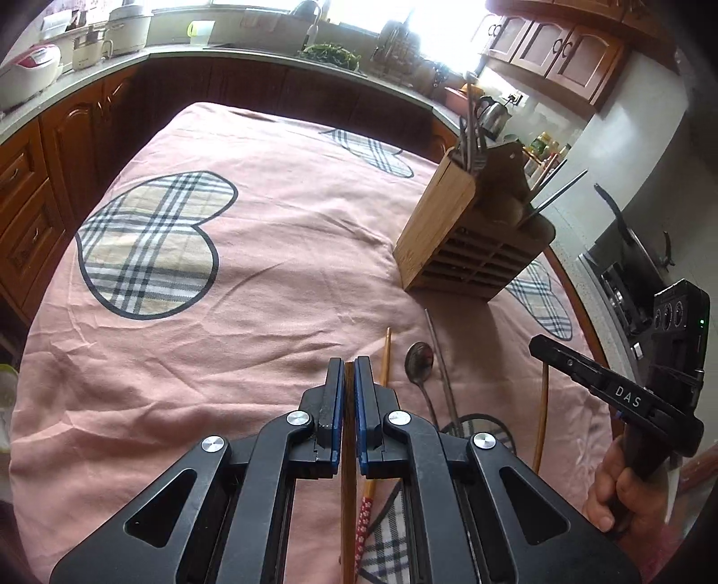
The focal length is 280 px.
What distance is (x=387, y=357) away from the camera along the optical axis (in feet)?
0.74

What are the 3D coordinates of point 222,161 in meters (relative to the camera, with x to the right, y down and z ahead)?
(-0.164, -0.177, 0.313)

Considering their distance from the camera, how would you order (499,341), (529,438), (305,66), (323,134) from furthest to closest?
(305,66) → (323,134) → (499,341) → (529,438)

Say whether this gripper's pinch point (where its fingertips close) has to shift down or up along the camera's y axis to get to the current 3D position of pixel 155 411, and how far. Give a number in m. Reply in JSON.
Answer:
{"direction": "down", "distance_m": 0.040}

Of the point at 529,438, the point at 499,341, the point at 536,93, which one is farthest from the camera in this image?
the point at 536,93

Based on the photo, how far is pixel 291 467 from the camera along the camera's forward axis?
0.203 feet

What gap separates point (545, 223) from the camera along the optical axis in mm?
251

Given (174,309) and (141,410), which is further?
(174,309)

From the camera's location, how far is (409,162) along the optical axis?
526 millimetres

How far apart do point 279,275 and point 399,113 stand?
125.9 cm

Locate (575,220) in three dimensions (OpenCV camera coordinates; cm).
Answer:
(80.9, -26.2, 70.0)

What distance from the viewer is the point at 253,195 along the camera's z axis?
29.3 centimetres

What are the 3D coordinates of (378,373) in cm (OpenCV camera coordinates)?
(2.7, 6.4, 21.7)

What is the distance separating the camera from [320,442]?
0.227 ft

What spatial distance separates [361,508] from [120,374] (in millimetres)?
190

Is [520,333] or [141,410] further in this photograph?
[520,333]

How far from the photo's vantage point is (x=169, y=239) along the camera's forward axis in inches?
8.50

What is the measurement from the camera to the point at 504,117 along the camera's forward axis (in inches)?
43.02

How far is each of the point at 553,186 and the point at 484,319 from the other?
91.5cm

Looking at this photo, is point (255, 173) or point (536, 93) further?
point (536, 93)

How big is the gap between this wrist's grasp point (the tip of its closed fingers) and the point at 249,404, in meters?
0.08

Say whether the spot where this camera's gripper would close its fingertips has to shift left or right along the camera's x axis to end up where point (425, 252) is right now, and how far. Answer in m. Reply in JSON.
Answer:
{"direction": "right", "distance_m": 0.078}

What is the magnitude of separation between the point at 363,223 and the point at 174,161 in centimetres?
27.0

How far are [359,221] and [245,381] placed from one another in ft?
0.76

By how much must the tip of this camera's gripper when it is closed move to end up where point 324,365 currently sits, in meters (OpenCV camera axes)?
(-0.015, 0.018, 0.073)

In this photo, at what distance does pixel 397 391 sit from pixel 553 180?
3.578ft

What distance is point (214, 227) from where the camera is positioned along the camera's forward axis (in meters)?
0.24
